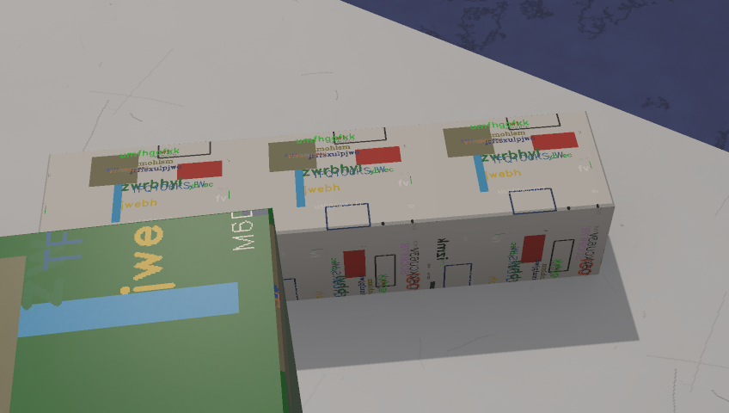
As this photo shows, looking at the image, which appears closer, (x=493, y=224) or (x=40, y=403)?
(x=40, y=403)

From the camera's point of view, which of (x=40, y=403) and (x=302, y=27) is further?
(x=302, y=27)

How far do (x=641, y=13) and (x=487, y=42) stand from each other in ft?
0.94

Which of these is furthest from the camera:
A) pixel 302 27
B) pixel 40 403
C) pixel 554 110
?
pixel 302 27

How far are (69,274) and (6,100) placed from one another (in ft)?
0.94

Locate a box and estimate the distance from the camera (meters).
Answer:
(371, 200), 0.362 meters

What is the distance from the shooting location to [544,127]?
1.252 ft

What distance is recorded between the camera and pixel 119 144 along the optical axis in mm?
438

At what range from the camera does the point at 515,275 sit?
0.39 meters

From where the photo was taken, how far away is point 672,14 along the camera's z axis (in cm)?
188.4

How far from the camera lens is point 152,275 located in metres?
0.19

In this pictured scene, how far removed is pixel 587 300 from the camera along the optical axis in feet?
1.26

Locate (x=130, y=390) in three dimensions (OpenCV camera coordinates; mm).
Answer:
(-39, 31, 177)

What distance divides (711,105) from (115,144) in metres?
1.47

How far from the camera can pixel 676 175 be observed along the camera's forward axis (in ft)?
1.38

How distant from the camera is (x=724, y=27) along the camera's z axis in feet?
6.10

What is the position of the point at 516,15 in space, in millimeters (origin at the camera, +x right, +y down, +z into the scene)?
(270, -340, 1893)

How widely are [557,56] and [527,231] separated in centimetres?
150.7
